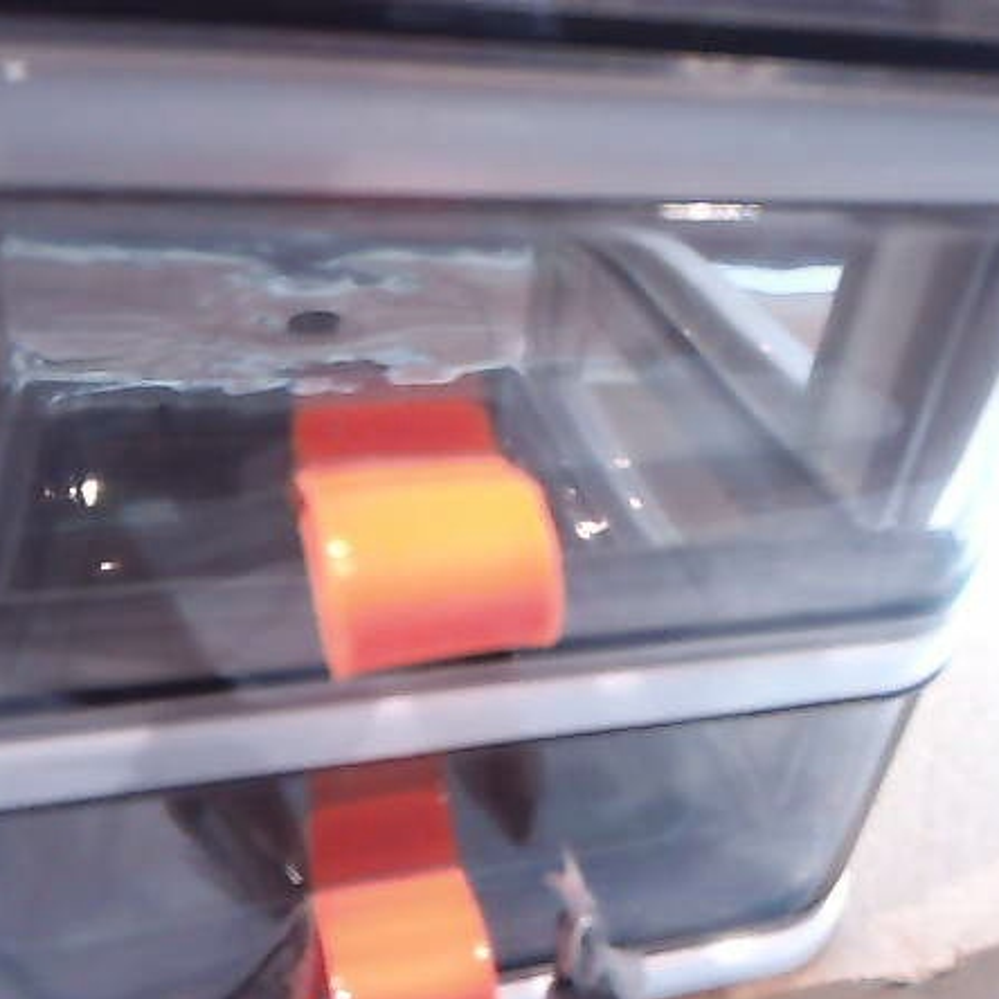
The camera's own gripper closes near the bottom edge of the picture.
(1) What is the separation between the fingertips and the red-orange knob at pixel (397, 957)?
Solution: 0.5 centimeters.
